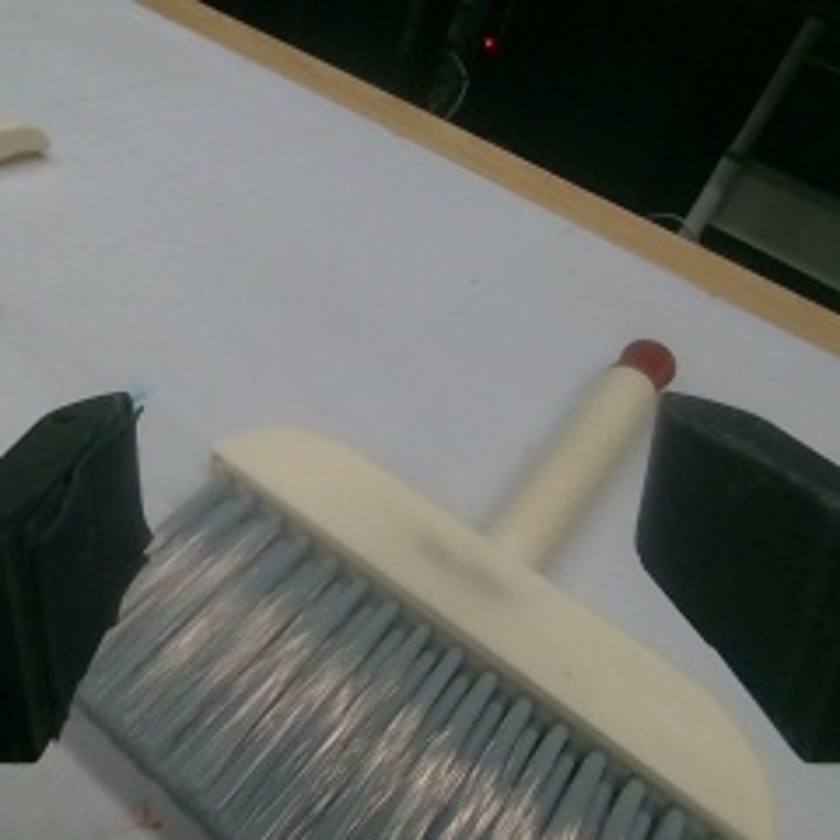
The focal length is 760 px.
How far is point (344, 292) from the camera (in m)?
0.321
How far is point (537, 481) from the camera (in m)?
0.240
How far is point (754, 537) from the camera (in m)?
0.079
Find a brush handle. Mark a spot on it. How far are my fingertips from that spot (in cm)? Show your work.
Where the fingertips would meet: pixel (391, 464), depth ≈ 11.2 cm
Brush handle: pixel (614, 411), depth ≈ 26.7 cm
Ahead = object depth - fingertip depth = 26.7 - 11.2 = 15.5 cm
Right of the fingertips ≈ 9.1 cm
Down from the fingertips ≈ -0.9 cm
Distance = √(ahead² + right² + down²) = √(15.5² + 9.1² + (-0.9)²) = 18.0 cm
